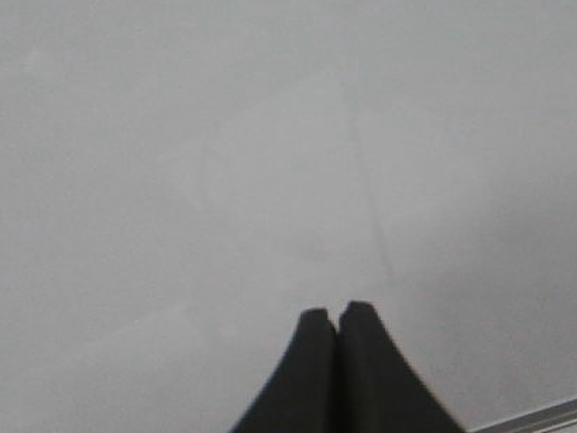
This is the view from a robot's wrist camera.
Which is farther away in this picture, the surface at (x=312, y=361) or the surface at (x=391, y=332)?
The surface at (x=391, y=332).
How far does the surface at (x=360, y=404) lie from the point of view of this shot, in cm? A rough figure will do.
Approx. 8 cm.
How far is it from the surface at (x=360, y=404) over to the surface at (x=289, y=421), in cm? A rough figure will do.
Approx. 1 cm.
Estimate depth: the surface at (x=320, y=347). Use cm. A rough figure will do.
Approx. 10 cm.
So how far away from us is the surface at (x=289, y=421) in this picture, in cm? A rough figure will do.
Approx. 8 cm.
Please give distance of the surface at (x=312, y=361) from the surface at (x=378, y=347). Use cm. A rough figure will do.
Approx. 1 cm.
